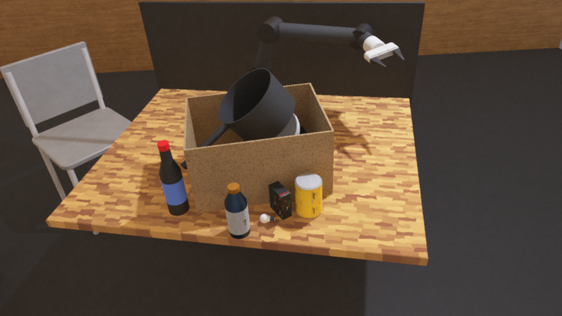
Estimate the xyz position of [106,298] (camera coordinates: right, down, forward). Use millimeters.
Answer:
(-794, 640, 1970)

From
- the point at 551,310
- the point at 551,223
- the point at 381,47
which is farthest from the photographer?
the point at 551,223

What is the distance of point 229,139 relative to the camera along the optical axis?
146.7 centimetres

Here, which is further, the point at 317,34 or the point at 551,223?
the point at 551,223

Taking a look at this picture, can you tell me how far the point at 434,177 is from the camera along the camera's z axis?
255.4cm

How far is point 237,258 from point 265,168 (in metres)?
1.054

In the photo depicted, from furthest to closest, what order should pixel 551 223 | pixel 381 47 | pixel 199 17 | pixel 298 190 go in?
1. pixel 551 223
2. pixel 199 17
3. pixel 381 47
4. pixel 298 190

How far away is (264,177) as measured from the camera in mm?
1209

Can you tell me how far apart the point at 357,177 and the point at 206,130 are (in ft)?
1.689

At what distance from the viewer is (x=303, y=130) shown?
1.372 meters

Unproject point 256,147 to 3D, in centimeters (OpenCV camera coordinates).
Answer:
(-6.6, -2.7, 114.8)

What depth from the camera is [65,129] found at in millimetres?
2315

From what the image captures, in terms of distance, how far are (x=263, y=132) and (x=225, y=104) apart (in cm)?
17.9

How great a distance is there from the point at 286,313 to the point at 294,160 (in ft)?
3.087

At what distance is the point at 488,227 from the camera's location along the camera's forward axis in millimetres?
2211

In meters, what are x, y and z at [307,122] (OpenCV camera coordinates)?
(0.091, -0.121, 1.478)

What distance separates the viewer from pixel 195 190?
1.198 m

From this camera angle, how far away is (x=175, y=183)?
1.177 m

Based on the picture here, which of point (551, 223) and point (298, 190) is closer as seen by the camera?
point (298, 190)

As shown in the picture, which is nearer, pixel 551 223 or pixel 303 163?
pixel 303 163

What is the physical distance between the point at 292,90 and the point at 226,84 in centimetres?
53.2

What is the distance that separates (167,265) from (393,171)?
50.15 inches

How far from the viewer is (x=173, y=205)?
1218 millimetres
